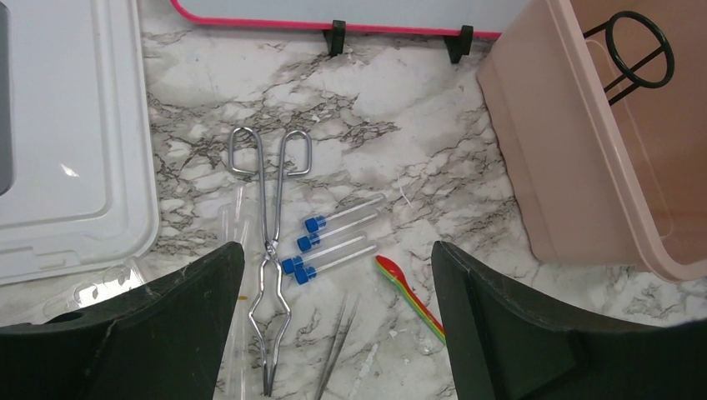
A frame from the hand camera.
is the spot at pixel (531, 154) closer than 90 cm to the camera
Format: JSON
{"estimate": true}
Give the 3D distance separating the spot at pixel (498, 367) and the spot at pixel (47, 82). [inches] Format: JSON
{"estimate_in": 14.8}
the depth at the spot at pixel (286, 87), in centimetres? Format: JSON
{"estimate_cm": 36.4}
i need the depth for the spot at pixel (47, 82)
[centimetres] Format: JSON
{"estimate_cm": 28.8}
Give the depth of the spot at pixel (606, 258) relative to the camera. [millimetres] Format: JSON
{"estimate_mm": 302}
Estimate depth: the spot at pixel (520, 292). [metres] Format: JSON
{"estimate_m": 0.091}
